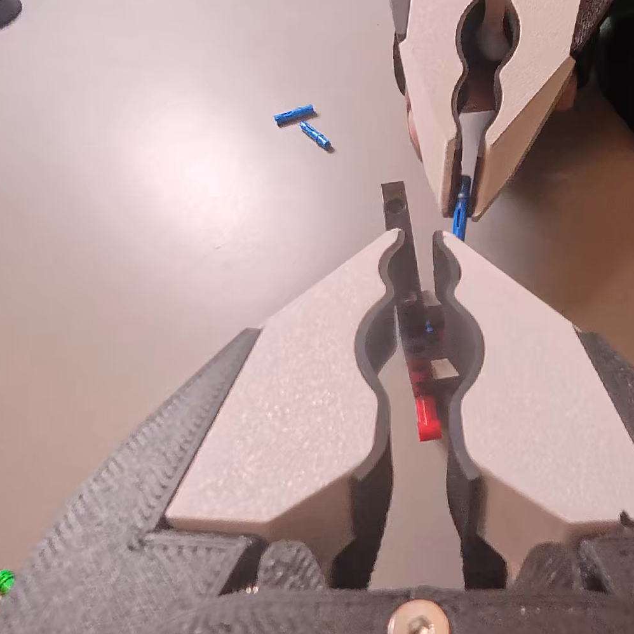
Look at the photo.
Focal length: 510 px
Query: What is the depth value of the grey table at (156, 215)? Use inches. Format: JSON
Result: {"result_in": 11.7}
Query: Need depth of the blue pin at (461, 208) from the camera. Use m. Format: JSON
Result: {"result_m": 0.167}
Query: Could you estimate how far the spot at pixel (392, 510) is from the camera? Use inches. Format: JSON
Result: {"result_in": 8.0}
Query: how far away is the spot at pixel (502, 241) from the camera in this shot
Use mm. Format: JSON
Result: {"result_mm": 241}
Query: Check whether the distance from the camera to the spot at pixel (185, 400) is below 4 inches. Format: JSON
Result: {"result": true}
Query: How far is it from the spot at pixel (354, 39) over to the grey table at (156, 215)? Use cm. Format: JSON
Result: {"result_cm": 17.2}
